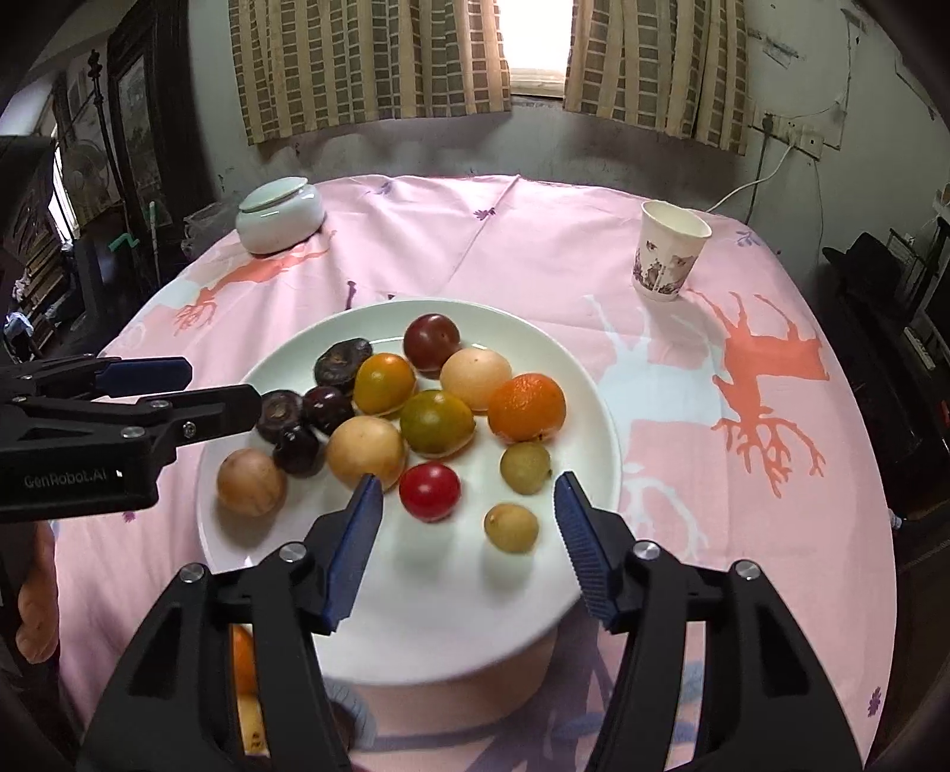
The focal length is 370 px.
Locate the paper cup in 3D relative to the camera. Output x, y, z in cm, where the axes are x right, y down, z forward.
(17.7, -13.3, 26.0)
